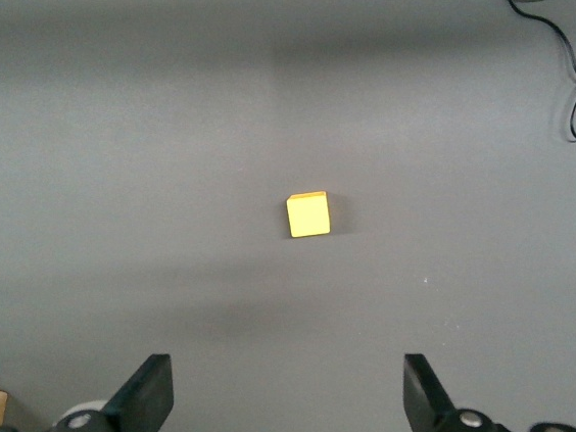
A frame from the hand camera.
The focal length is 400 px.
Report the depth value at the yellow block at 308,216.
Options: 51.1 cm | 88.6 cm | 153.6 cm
51.1 cm
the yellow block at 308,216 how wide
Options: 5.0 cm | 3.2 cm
5.0 cm
